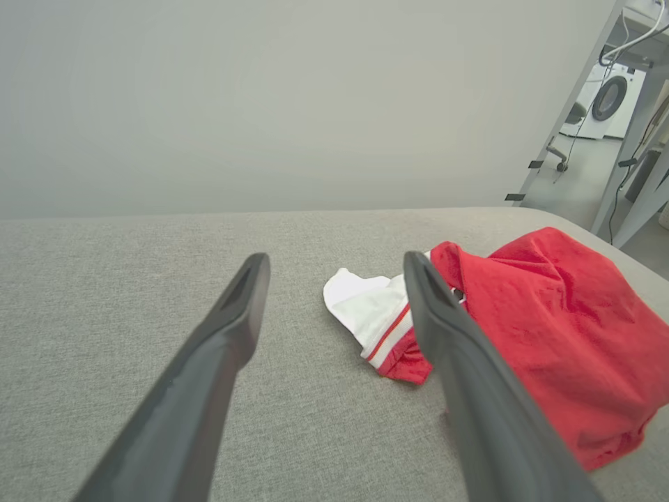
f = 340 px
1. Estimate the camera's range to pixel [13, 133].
464 millimeters
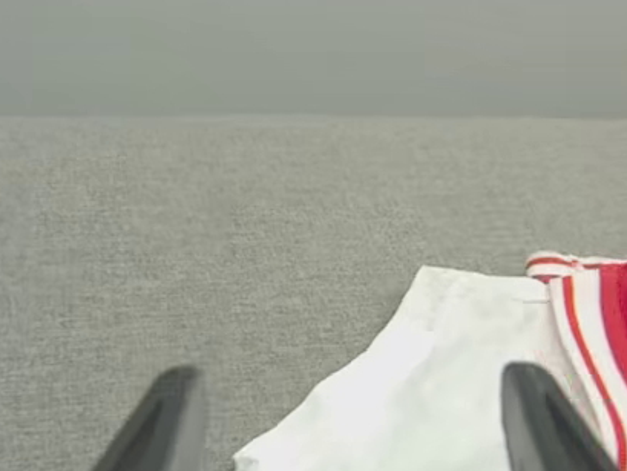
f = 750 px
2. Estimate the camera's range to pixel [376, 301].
272 millimeters
